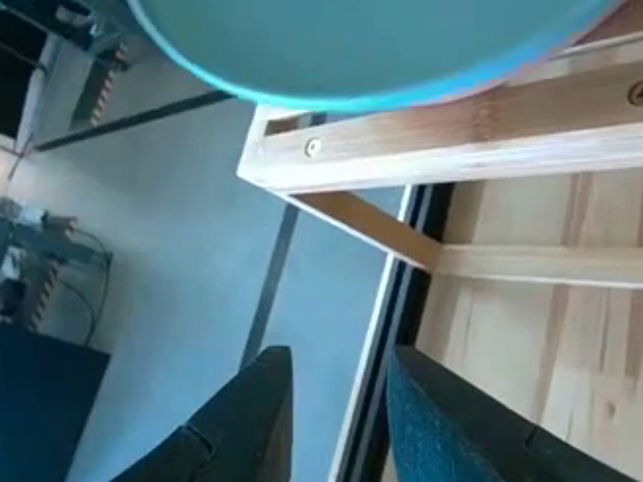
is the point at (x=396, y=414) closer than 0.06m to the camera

No

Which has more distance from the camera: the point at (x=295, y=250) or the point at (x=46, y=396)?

The point at (x=46, y=396)

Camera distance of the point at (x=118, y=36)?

3.7m

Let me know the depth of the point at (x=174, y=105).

3.1m

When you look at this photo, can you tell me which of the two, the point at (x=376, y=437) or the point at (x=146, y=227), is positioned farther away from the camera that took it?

The point at (x=146, y=227)

